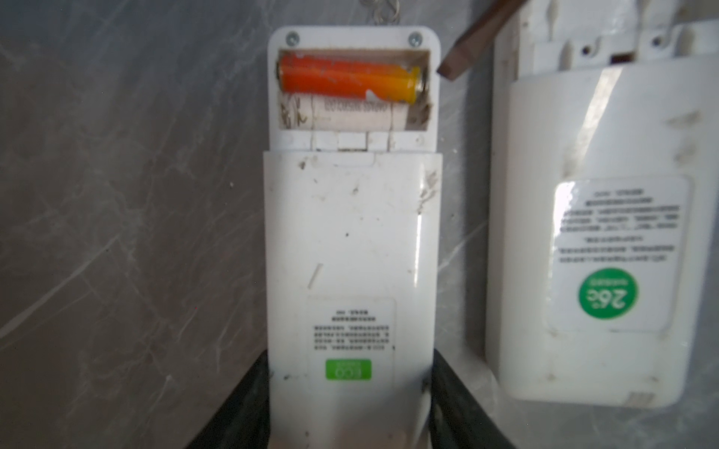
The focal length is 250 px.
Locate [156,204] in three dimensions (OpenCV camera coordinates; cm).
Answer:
(-8.6, -0.7, 11.2)

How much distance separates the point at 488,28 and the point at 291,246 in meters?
0.09

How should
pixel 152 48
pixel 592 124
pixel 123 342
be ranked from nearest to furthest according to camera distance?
pixel 592 124, pixel 152 48, pixel 123 342

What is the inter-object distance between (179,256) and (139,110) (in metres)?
0.06

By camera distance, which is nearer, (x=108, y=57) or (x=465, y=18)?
(x=465, y=18)

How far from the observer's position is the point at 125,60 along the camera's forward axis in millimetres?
104

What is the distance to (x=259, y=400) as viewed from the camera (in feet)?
0.24

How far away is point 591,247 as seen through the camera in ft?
0.23

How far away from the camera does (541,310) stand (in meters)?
0.08

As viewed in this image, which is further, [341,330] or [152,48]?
[152,48]

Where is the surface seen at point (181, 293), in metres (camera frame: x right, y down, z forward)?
(-0.079, 0.032, 0.117)

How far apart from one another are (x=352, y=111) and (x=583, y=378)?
0.10 meters

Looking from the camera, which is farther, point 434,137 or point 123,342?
point 123,342

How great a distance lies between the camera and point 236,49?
0.313 ft

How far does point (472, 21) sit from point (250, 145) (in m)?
0.09

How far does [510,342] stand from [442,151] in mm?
64

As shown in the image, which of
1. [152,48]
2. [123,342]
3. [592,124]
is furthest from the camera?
[123,342]

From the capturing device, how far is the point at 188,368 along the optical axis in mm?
124

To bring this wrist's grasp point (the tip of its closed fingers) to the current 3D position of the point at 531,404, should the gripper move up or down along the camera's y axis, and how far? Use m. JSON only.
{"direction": "down", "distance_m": 0.017}

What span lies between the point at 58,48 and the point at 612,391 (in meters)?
0.24

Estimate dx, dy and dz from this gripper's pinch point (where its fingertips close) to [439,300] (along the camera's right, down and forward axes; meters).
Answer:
(0.036, -0.021, 0.004)

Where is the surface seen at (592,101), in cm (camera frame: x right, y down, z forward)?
(6.3, -2.9, 6.5)

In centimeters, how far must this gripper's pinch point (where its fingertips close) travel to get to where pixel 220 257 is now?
6.9

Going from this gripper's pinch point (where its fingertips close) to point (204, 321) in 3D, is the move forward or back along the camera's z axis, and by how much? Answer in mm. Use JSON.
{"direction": "forward", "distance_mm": 24}

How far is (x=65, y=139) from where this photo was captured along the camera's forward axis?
114 millimetres

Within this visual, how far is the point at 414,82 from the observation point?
0.244 feet

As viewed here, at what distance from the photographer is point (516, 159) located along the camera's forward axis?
2.86 inches
